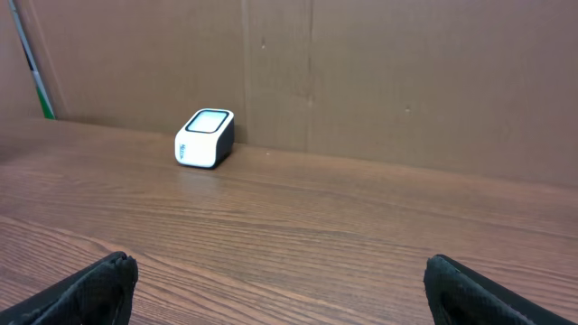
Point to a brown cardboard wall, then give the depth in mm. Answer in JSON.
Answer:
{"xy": [379, 72], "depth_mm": 548}

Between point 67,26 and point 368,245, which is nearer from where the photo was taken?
point 368,245

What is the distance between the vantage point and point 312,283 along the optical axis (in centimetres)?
32.5

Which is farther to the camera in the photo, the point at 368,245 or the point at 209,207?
the point at 209,207

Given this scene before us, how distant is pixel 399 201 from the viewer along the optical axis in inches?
18.75

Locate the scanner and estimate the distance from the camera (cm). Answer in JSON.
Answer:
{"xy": [205, 138], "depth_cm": 56.1}

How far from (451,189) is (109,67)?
2.783 ft

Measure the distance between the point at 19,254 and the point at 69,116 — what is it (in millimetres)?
680

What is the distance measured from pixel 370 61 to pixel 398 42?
5.6 cm

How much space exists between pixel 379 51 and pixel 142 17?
0.538m

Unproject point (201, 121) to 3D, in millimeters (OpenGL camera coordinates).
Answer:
(-175, 83, -606)

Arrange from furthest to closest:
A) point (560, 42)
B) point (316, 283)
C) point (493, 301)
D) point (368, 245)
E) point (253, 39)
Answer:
point (253, 39), point (560, 42), point (368, 245), point (316, 283), point (493, 301)

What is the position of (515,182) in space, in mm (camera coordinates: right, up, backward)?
(421, -39, -534)

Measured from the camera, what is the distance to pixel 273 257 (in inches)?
14.23

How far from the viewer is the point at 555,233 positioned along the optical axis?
0.403 meters

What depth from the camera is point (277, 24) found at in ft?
1.884

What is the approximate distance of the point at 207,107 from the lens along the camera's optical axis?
2.317 ft

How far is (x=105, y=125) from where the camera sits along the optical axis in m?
0.856

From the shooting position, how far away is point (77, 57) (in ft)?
2.586
